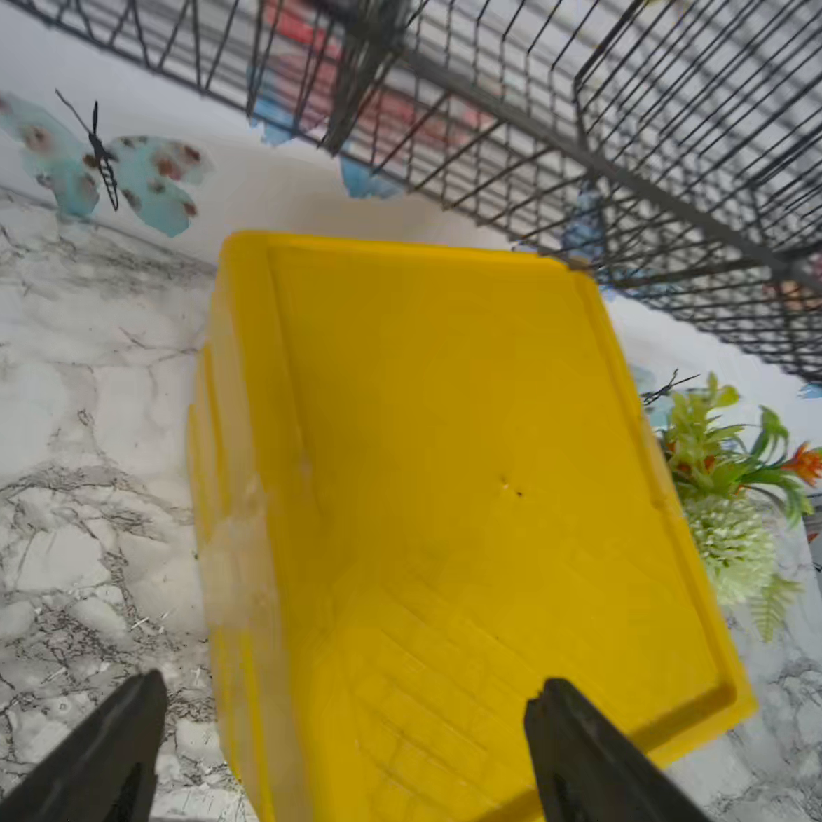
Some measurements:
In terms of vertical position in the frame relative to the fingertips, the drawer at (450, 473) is further up.
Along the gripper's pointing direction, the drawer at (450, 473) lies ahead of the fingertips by 8.2 cm.
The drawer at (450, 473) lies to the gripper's right.
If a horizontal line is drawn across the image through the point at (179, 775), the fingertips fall above it.
